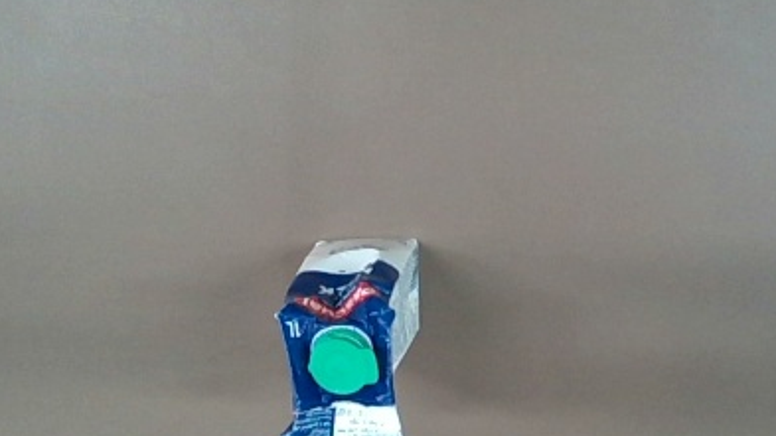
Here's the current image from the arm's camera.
the green cap located at column 340, row 360 width (real) ... 0.03m
distance camera to the green cap located at column 340, row 360 ... 0.37m
